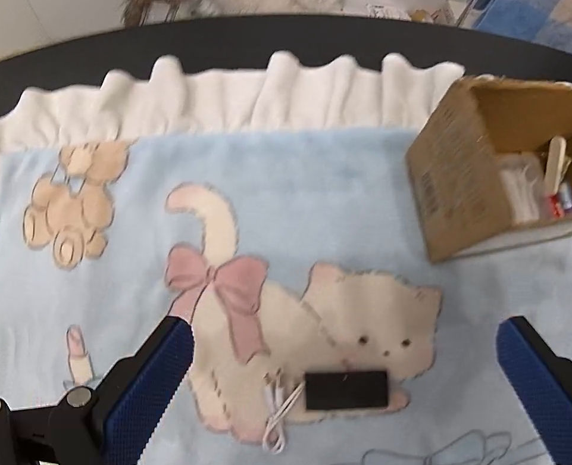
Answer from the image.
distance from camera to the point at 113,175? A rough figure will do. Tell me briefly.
Roughly 32 cm.
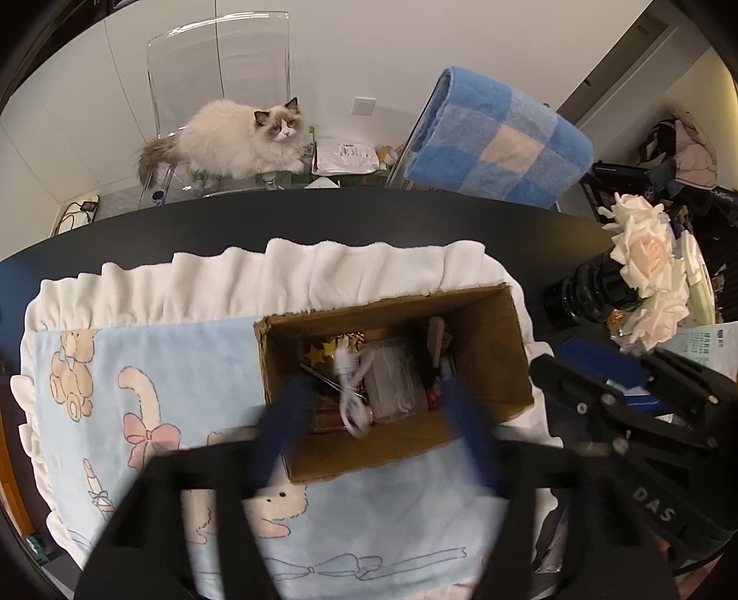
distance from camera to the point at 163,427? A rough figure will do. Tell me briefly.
Roughly 23 cm.
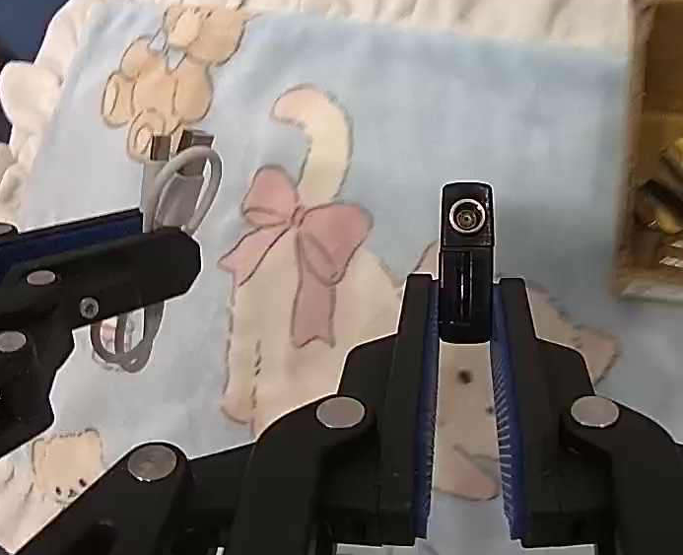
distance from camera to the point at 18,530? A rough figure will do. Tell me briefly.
Roughly 44 cm.
